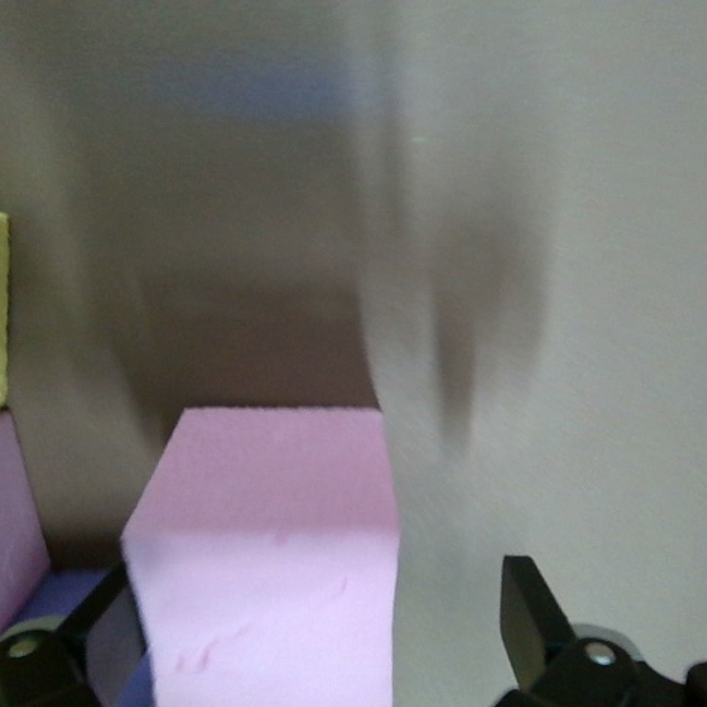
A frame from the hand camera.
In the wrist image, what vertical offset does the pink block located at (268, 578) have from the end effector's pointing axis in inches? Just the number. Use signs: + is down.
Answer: -0.7
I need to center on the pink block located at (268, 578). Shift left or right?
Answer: left
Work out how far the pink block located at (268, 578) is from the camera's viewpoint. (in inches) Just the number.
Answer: 5.0
